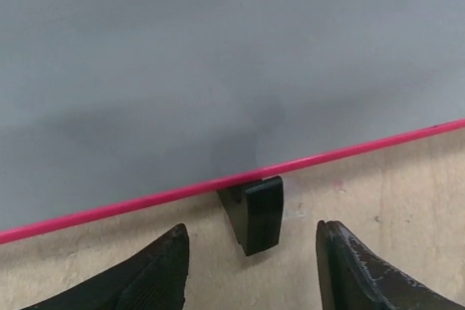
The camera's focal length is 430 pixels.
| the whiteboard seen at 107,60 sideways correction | left by 3.0 cm |
